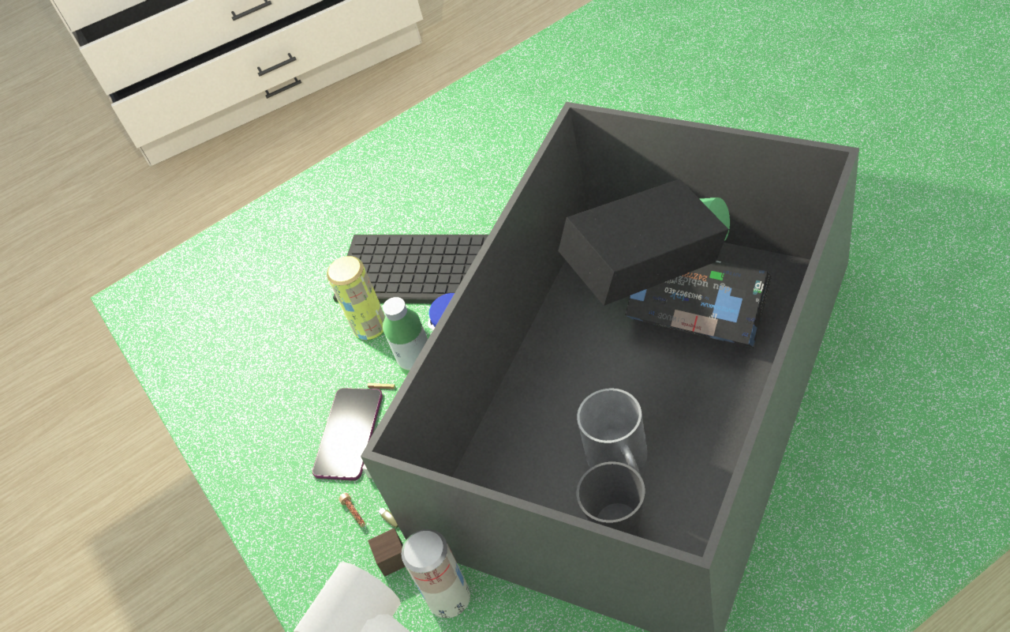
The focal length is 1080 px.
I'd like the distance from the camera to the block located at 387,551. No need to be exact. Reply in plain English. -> The block located at 387,551 is at a depth of 1.3 m.
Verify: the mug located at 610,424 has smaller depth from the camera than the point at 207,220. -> Yes.
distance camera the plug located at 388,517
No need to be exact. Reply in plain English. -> The camera is separated from the plug located at 388,517 by 1.4 m.
